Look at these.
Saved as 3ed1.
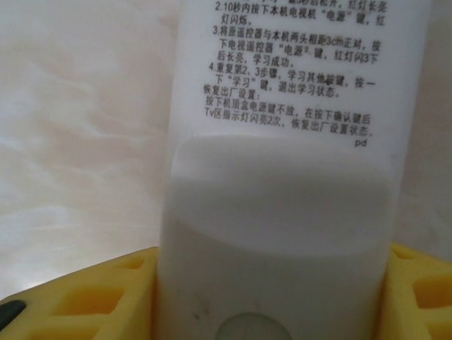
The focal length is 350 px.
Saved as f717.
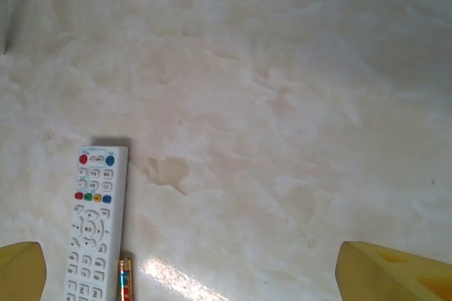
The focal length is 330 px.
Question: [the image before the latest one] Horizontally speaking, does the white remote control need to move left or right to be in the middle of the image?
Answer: Left.

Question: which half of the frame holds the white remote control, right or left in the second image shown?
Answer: Left.

